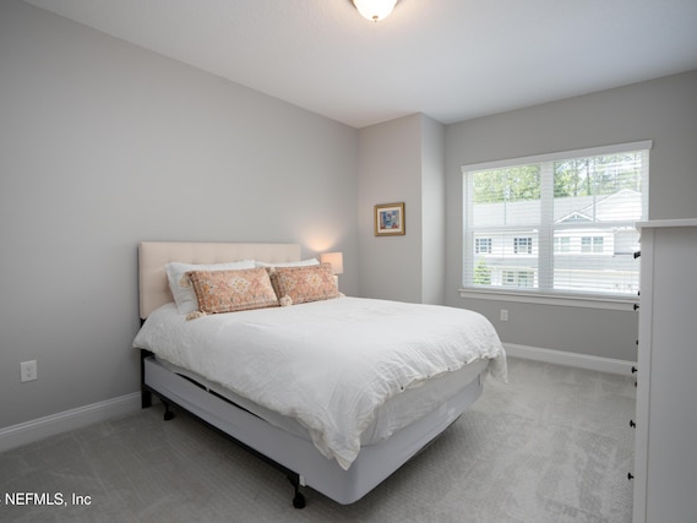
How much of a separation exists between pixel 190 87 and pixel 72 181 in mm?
1190

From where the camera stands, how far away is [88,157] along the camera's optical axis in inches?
94.4

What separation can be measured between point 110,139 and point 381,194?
8.93ft

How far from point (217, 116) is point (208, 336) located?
2.01 metres

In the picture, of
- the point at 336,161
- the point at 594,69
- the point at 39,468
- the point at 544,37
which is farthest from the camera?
the point at 336,161

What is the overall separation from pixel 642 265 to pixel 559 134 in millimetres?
2972

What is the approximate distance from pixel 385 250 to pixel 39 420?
131 inches

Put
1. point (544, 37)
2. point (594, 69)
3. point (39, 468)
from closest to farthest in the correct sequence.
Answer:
point (39, 468), point (544, 37), point (594, 69)

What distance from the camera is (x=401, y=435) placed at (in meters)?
1.66

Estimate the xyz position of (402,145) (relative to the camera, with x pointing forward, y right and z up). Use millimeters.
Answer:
(4071, 610, 1320)

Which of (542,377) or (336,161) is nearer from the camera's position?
(542,377)

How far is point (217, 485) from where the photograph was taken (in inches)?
69.6

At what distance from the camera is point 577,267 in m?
3.59

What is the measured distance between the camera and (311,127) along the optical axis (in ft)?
12.9

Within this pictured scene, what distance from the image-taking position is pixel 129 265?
259 centimetres

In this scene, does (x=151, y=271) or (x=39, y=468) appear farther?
(x=151, y=271)

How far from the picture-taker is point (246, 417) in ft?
5.91

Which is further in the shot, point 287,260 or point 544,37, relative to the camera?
point 287,260

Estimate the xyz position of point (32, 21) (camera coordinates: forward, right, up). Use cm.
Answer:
(218, -192, 146)

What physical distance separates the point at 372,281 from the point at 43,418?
318 cm

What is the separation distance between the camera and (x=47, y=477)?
1842mm

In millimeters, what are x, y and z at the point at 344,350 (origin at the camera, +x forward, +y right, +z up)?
(1520, -16, -379)

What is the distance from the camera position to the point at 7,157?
6.91ft
